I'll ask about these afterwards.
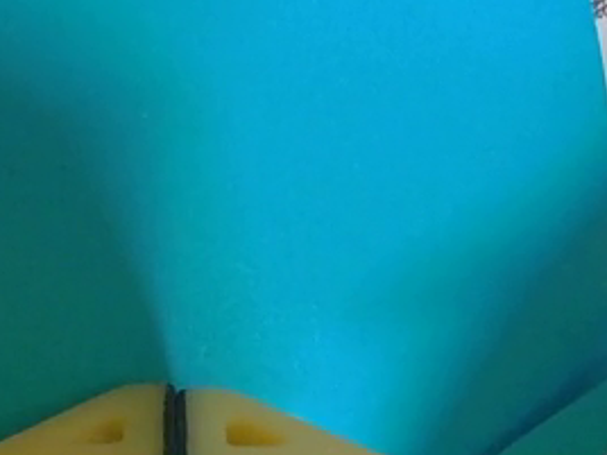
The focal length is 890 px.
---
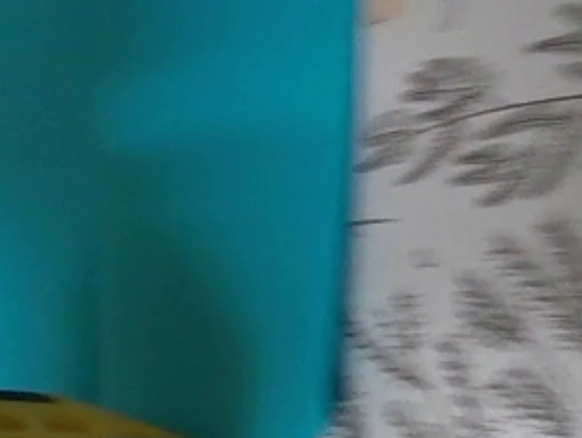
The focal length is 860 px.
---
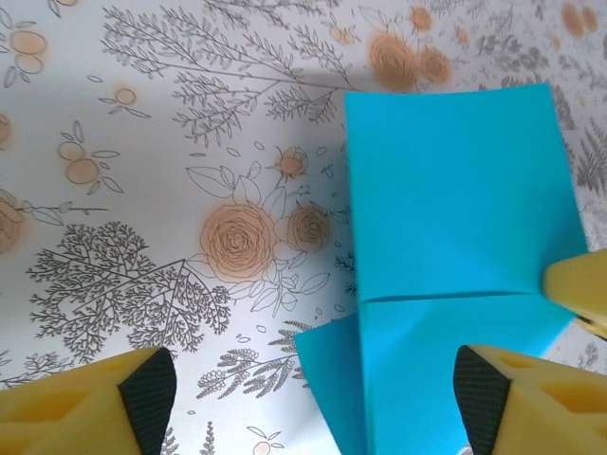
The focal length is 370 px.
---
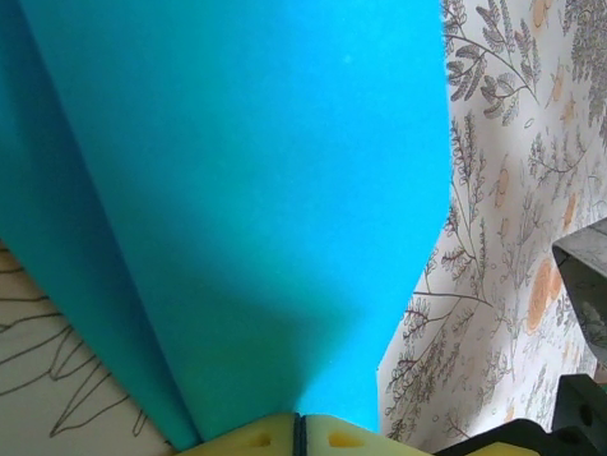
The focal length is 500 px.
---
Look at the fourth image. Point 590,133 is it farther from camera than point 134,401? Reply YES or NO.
YES
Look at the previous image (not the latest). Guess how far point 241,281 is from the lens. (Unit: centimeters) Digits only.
18.9
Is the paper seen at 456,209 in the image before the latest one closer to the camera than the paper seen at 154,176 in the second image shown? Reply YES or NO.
YES
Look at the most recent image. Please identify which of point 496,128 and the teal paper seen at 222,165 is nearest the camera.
teal paper seen at 222,165
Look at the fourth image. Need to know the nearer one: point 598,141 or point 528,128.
point 528,128
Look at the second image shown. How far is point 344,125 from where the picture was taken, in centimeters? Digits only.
16.4
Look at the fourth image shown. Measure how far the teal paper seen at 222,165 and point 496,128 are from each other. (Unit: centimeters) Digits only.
12.4
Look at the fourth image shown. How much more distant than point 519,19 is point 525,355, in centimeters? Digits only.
9.4
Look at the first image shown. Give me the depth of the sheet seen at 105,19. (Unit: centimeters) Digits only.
8.1
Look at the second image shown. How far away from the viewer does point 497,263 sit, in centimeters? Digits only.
13.6
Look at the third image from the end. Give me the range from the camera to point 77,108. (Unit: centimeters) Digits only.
24.0
